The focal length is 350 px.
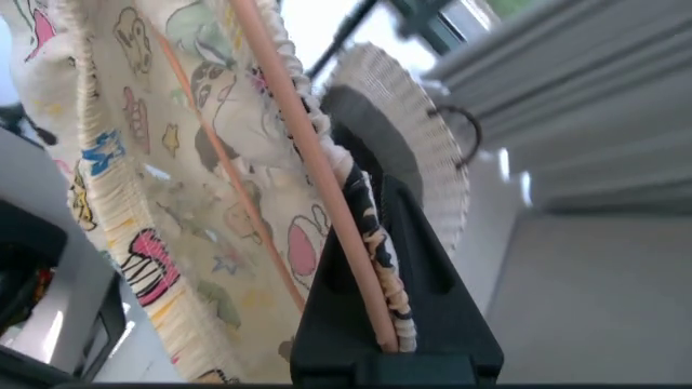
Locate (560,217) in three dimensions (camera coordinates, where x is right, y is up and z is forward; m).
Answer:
(0.889, -0.096, 1.439)

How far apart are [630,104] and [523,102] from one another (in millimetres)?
294

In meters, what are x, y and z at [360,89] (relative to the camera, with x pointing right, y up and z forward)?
(0.039, 0.267, 0.887)

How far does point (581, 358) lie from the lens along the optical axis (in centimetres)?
111.6

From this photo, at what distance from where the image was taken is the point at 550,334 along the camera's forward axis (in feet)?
3.981

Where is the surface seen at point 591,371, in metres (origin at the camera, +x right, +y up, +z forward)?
(0.767, -0.550, 1.078)

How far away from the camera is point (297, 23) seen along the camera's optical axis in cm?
124.3

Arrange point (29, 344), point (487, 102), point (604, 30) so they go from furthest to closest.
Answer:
point (487, 102) > point (604, 30) > point (29, 344)

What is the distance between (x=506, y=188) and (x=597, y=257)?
17.82 inches

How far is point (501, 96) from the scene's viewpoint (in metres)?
1.239

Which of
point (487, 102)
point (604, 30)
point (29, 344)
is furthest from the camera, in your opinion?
point (487, 102)

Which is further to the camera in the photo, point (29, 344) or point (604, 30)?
point (604, 30)

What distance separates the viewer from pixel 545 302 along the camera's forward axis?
1291 millimetres

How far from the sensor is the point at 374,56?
2.558ft

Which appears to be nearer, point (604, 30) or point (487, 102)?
point (604, 30)

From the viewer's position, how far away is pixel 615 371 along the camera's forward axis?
1.038 m

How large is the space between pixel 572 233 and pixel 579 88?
593 millimetres

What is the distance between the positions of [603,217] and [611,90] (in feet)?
1.748

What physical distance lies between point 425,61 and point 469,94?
0.896 feet

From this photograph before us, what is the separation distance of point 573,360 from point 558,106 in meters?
0.830

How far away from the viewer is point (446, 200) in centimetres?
84.6

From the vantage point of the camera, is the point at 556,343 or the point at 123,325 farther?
the point at 556,343

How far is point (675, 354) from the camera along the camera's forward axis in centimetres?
97.0
